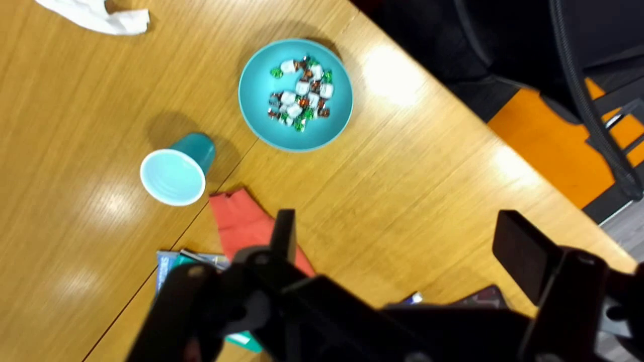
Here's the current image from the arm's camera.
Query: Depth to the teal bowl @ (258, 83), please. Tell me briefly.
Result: The z-distance from the camera to the teal bowl @ (258, 83) is 56.4 centimeters.
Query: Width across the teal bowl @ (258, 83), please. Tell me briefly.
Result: The teal bowl @ (258, 83) measures 16.6 centimeters across.
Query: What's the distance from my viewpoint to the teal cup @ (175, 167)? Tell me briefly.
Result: The camera sees the teal cup @ (175, 167) at a depth of 59.8 centimeters.
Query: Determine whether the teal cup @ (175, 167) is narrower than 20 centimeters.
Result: yes
